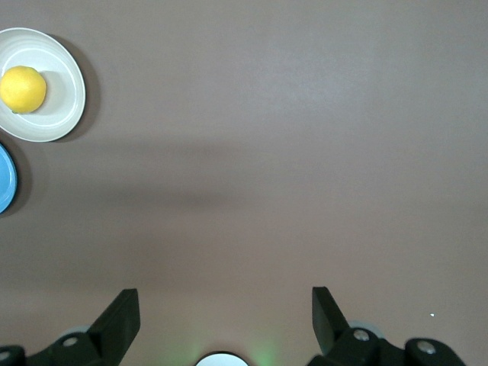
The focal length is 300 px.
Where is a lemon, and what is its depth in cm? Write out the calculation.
Pixel: (23, 85)
Edge pixels: (23, 65), (23, 113)
Size in pixels = 113 − 65 = 48 px
Real size ≈ 8.0 cm
Distance from the camera = focal length × real size ÷ size in pixels = 300 × 8.0 ÷ 48 = 50.0 cm
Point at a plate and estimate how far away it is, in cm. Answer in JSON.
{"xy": [24, 46], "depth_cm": 53.1}
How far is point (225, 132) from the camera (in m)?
0.57
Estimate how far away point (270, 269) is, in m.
0.64
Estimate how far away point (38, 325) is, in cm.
67.5
